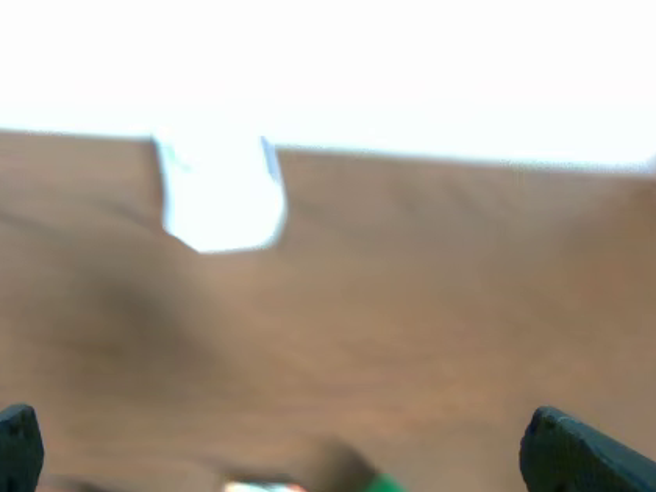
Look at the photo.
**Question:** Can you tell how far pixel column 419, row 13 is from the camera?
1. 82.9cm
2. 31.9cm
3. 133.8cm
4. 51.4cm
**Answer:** 4

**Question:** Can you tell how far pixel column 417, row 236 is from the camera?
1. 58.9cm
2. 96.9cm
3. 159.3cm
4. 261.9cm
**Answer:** 1

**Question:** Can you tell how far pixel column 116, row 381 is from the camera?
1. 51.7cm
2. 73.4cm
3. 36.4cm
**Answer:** 3

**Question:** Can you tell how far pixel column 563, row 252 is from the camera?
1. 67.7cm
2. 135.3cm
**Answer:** 1

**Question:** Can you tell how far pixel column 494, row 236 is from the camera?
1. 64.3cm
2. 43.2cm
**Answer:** 1

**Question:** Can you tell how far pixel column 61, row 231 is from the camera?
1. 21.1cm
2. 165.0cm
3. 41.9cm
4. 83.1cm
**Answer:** 3

